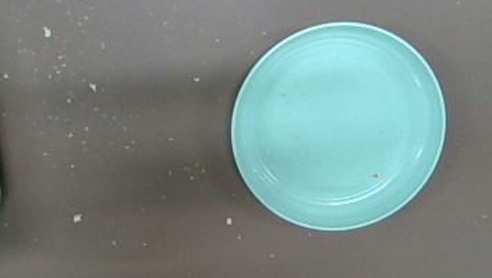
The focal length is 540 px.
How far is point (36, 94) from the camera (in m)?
0.512
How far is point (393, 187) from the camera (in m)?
0.525
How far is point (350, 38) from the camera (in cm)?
49.3
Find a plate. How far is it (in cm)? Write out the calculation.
Location: (339, 113)
Edges: (232, 126), (445, 126)
Apparent span = 445 − 232 = 213 px
True span ≈ 19.9 cm
Distance = focal length × true span / apparent span = 540 × 19.9 / 213 = 50.5 cm
